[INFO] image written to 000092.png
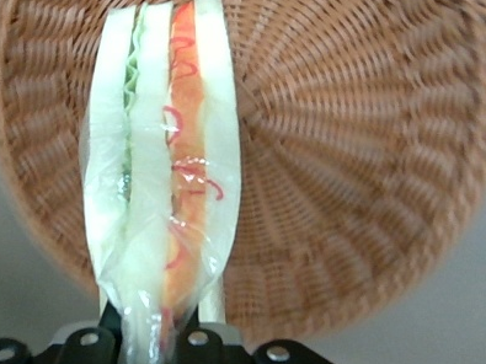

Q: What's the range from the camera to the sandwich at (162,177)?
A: Approximately 5.8 inches.
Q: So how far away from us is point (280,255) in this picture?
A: Approximately 13.0 inches.
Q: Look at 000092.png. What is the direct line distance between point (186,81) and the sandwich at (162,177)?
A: Approximately 1.5 inches.
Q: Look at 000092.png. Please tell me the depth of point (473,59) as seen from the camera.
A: Approximately 9.9 inches.
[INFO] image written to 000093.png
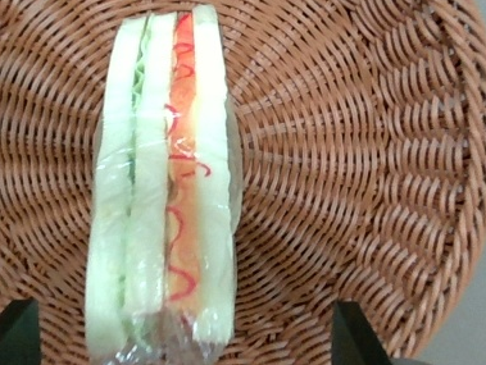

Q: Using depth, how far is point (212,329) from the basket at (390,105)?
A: Approximately 6.1 inches.
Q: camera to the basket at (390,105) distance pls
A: Approximately 10.2 inches.
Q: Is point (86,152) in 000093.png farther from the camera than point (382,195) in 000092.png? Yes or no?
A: No.
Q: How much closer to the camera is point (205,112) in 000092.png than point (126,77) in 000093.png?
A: 1.7 inches.
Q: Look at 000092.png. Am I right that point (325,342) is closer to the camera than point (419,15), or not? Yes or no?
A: No.
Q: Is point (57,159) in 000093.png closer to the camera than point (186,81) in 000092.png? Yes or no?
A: No.
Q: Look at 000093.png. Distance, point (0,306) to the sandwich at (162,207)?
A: Approximately 5.6 inches.
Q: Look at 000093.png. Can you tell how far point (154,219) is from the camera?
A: Approximately 6.7 inches.
